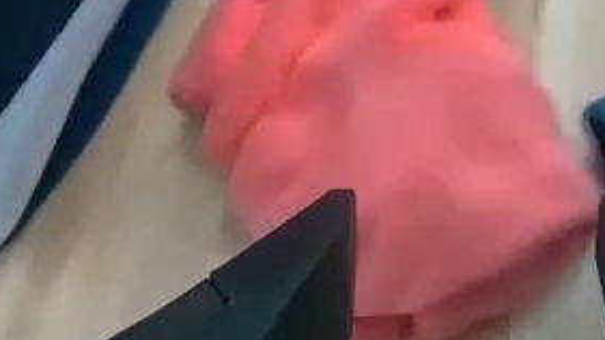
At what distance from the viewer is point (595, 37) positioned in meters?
0.175

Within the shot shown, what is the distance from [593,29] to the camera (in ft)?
0.577

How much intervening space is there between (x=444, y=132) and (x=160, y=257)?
80mm

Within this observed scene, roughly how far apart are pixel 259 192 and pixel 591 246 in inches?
2.95

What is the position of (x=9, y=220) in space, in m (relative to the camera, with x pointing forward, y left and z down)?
(0.187, 0.071, 0.012)

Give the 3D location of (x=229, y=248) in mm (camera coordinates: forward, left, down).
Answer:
(174, 17, 19)

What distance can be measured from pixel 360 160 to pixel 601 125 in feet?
0.193

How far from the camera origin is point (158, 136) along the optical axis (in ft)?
0.631

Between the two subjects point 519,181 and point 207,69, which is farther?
point 207,69

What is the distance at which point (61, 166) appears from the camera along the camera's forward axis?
19.4 cm

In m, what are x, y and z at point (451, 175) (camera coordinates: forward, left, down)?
(0.131, -0.028, 0.001)

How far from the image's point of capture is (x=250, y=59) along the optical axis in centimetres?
15.6

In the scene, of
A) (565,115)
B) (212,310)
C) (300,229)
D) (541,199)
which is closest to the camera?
(212,310)

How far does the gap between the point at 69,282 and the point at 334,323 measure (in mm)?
107

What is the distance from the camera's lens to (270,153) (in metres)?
0.146

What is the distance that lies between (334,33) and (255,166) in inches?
1.27

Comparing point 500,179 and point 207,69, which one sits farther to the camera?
point 207,69

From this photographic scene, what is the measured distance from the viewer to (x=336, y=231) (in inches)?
3.59

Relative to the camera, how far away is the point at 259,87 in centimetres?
15.3

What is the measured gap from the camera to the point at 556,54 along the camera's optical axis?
0.574 feet

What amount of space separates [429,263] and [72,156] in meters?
0.107

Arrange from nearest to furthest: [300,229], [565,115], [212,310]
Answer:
1. [212,310]
2. [300,229]
3. [565,115]

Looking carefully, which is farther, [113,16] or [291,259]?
[113,16]
